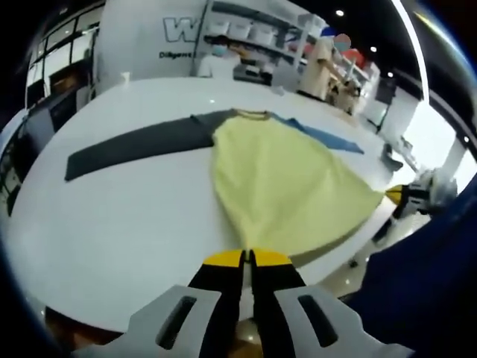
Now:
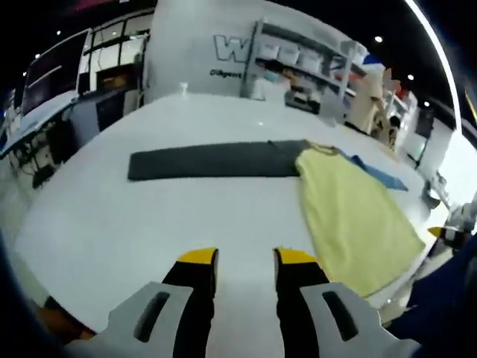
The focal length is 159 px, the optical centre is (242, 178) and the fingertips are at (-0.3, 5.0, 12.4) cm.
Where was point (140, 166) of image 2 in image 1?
[75, 164]
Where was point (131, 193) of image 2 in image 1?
[68, 191]
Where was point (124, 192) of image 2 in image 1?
[62, 193]
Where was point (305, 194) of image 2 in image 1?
[217, 162]
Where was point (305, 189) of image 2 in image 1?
[217, 157]
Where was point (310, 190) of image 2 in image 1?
[222, 158]
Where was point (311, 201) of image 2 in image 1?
[222, 168]
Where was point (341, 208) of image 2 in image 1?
[262, 170]
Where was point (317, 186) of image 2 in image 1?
[232, 153]
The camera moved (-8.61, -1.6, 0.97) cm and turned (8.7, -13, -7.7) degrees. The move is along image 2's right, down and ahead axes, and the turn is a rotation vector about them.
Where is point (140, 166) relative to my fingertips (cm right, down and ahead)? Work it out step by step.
Match in image 1: (75, 164)
Lens distortion: too large to triangulate
Depth ~ 24.1 cm
Right of the camera ~ -18.2 cm
Down from the camera ~ -2.2 cm
From the fingertips = (right, down, depth) - fingertips = (-18.2, -2.2, 24.1) - (-0.3, 5.0, 12.4) = (-17.9, -7.2, 11.7) cm
Between the fingers? no
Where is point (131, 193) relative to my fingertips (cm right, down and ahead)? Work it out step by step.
Match in image 1: (68, 191)
Lens distortion: too large to triangulate
Depth ~ 19.1 cm
Right of the camera ~ -16.3 cm
Down from the camera ~ 2.2 cm
From the fingertips = (right, down, depth) - fingertips = (-16.3, 2.2, 19.1) - (-0.3, 5.0, 12.4) = (-16.0, -2.8, 6.7) cm
Between the fingers? no
